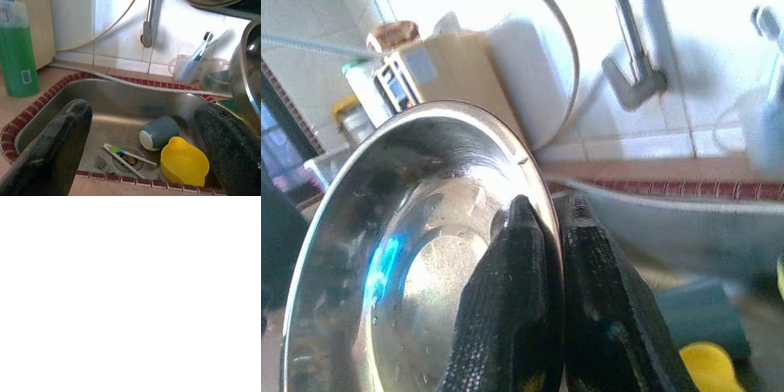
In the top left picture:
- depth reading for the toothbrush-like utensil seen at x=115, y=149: 17.8 in.
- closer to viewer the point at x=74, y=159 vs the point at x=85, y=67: The point at x=74, y=159.
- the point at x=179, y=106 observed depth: 20.2 in.
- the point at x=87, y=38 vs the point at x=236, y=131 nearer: The point at x=236, y=131.
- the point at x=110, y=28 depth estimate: 20.2 in.
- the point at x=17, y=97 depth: 13.1 in.
